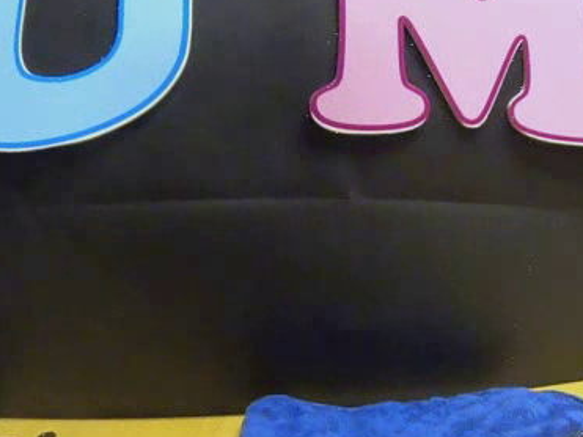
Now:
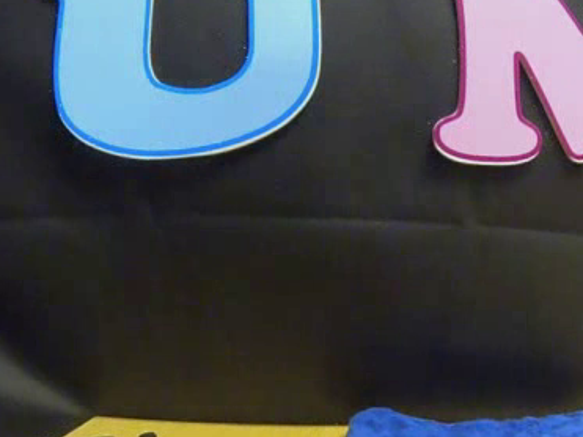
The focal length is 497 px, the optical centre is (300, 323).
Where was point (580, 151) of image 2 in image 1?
[473, 116]
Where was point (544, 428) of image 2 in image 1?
[451, 409]
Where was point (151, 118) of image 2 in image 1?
[21, 109]
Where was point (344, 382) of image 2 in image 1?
[240, 370]
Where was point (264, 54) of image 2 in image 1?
[133, 36]
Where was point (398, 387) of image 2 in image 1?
[295, 372]
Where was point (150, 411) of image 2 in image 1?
[50, 410]
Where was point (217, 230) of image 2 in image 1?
[92, 219]
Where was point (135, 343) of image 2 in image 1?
[26, 341]
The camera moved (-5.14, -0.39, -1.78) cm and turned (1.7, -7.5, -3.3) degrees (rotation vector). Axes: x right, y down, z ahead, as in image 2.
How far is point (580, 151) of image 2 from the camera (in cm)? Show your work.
In image 1: (473, 116)
Lens distortion: too large to triangulate
Depth by eye ≈ 42.5 cm
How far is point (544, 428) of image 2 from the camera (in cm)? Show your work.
In image 1: (451, 409)
Lens distortion: too large to triangulate
Depth by eye ≈ 48.8 cm
